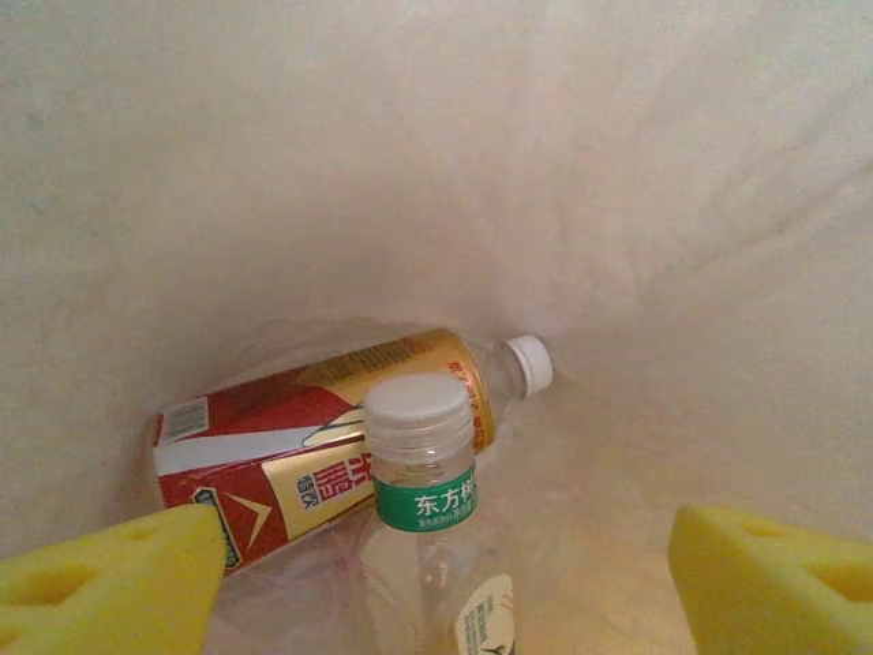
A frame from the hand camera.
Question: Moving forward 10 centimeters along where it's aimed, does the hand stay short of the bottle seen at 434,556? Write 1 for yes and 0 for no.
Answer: 0

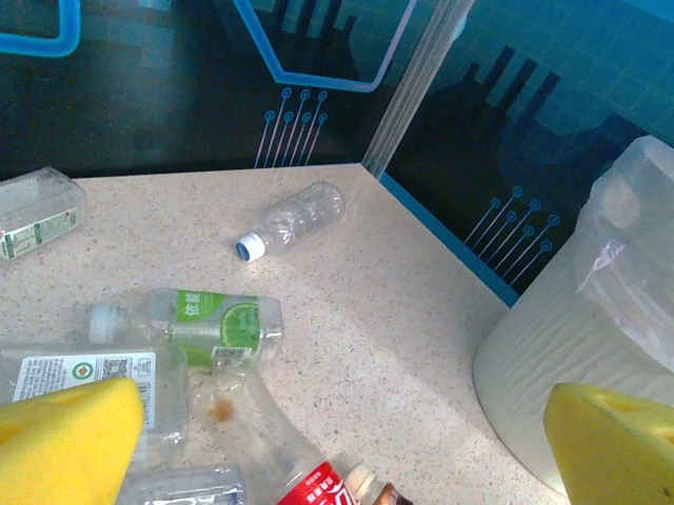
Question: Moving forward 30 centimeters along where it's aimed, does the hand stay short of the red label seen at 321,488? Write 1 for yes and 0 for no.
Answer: 0

